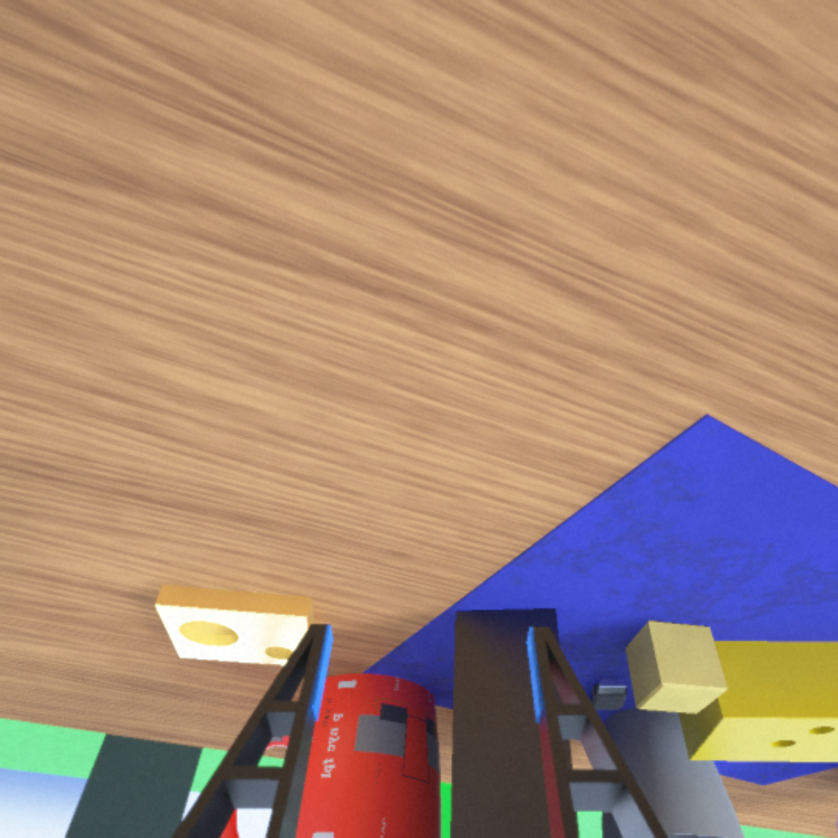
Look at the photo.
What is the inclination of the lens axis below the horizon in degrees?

44 deg

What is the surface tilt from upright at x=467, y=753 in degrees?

0 deg

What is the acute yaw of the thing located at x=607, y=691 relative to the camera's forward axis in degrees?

11 deg

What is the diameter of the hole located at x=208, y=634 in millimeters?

27 mm

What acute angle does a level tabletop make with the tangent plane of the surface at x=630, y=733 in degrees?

78 deg

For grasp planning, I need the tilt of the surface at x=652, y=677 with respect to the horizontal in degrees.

90 deg

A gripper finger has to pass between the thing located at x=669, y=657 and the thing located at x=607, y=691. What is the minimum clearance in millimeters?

35 mm

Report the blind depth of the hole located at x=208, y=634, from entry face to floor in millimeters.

6 mm

